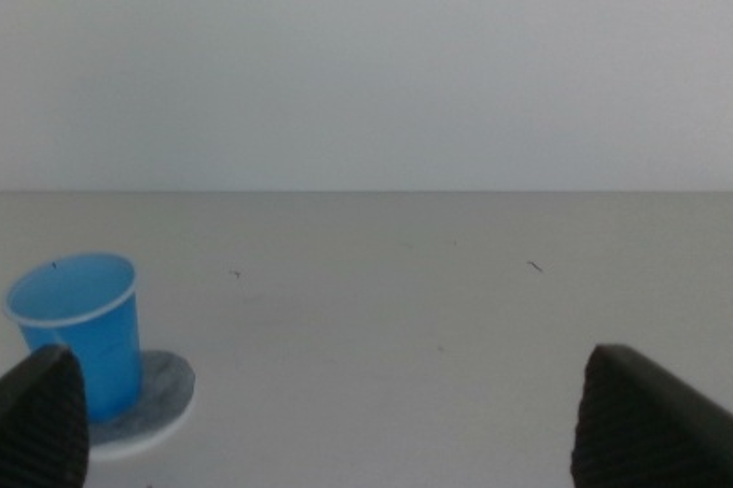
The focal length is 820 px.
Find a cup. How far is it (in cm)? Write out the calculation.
Location: (69, 304)
Opposite edges: (51, 263), (139, 389)
Span in the image = sqrt((139 - 51)**2 + (389 - 263)**2) = 154 px
True span ~ 8.6 cm
Depth = focal length * true span / span in the image = 820 * 8.6 / 154 = 45.8 cm
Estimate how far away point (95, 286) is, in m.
0.444
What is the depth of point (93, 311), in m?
0.407
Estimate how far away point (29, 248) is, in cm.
61.3
